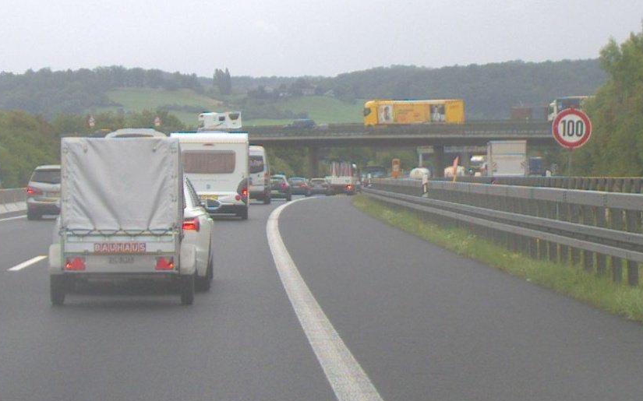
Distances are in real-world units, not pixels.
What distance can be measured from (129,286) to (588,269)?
956 centimetres

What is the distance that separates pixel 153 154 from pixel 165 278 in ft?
5.28

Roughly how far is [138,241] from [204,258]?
286 cm

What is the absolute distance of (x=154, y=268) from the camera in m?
27.6

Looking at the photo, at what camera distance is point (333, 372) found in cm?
1964

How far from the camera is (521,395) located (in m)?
17.7

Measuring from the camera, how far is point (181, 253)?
27.5 meters

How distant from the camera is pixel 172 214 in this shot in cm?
2751

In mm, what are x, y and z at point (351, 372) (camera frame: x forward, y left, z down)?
(19445, -214, 1245)

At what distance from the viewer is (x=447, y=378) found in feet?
62.8

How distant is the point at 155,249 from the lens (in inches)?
1082

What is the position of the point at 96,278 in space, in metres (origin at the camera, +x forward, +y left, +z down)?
(28.18, 2.38, 0.82)

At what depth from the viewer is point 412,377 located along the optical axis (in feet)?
62.8

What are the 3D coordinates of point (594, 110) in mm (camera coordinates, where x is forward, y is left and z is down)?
(50690, -5151, -1701)

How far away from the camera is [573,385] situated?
60.2 ft
